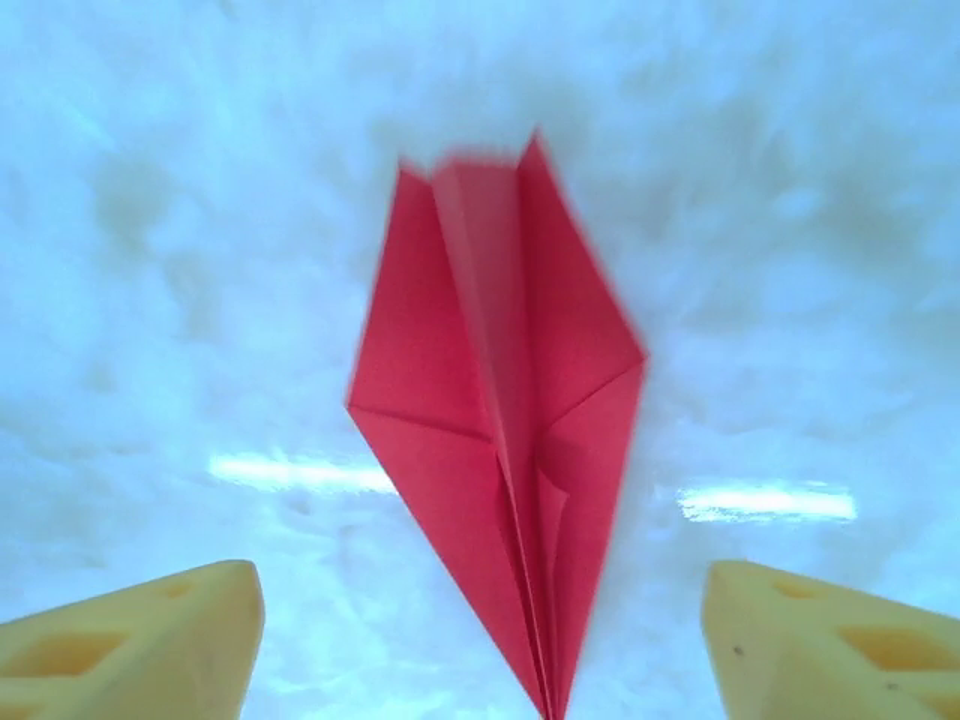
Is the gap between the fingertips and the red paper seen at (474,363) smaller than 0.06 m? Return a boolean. false
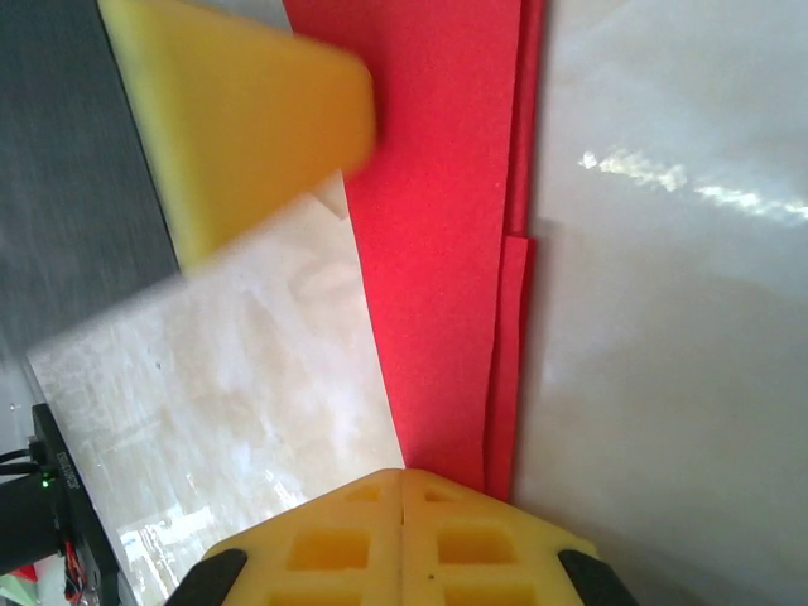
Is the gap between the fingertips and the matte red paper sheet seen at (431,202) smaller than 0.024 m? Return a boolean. false
